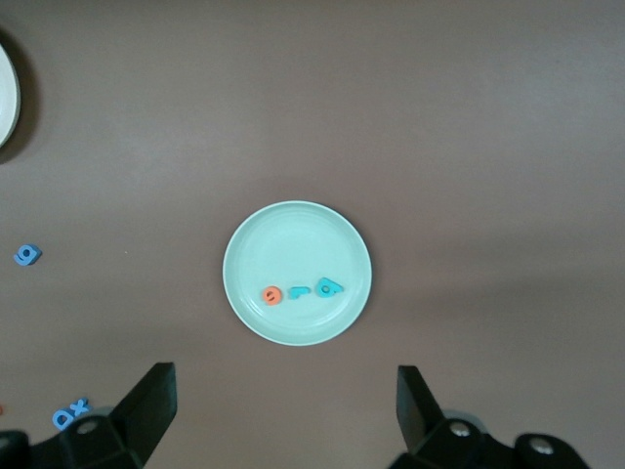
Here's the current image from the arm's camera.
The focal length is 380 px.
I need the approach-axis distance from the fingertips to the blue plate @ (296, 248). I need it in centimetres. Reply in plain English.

In the pointing direction, the distance still to close between the jaws and the blue plate @ (296, 248) is 35.6 centimetres.

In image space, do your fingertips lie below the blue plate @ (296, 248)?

Yes.

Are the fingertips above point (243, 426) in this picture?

Yes.

